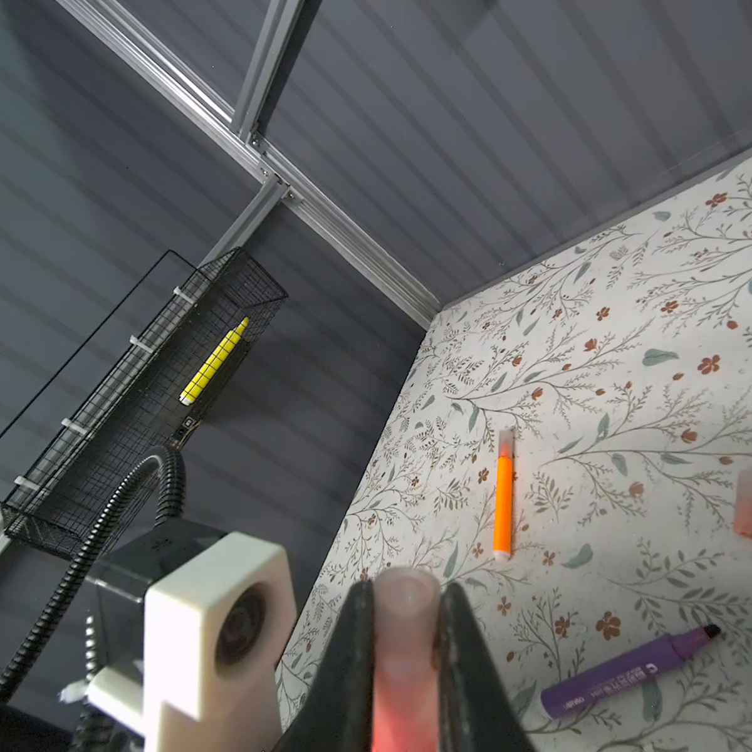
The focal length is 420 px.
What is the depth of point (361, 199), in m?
0.76
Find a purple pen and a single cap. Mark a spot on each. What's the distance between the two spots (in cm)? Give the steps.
Purple pen: pixel (630, 671), depth ≈ 25.2 cm
Single cap: pixel (751, 505), depth ≈ 25.3 cm
Difference across the image ≈ 11.8 cm
Depth difference = 25.3 - 25.2 = 0.1 cm
Straight-line distance = sqrt(difference across the image^2 + depth difference^2) = sqrt(11.8^2 + 0.1^2) = 11.8 cm
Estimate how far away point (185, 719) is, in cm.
10.8
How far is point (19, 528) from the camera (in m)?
0.48
